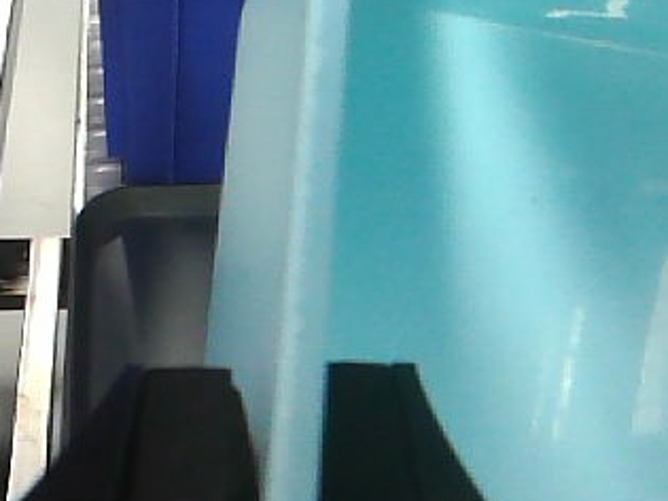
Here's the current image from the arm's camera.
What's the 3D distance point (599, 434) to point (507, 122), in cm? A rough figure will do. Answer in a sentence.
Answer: Point (599, 434) and point (507, 122) sit about 7 centimetres from each other.
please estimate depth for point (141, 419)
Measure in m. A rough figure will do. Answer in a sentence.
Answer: Seen from the camera, point (141, 419) lies at a depth of 0.10 metres.
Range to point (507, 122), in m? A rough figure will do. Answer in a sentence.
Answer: Looking through the camera, point (507, 122) is about 0.24 metres away.
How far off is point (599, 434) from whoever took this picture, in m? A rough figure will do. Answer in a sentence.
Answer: From the lens, point (599, 434) is about 0.23 metres away.
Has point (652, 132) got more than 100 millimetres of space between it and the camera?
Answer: yes
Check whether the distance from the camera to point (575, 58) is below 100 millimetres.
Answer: no
